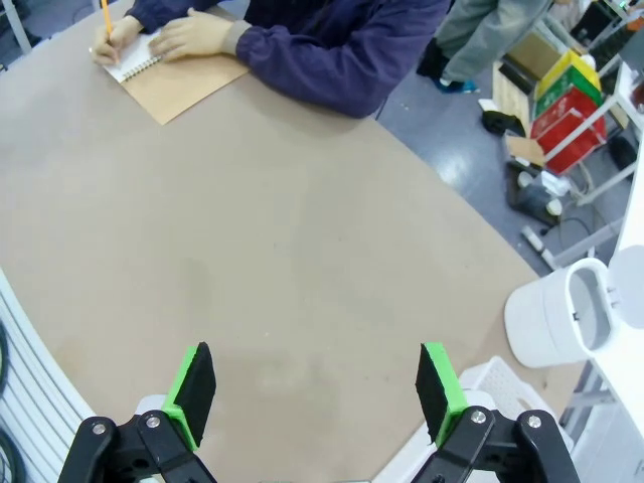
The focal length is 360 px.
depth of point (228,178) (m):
0.488
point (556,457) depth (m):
0.067
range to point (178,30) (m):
0.502
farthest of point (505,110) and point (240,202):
point (505,110)
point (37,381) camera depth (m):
0.342
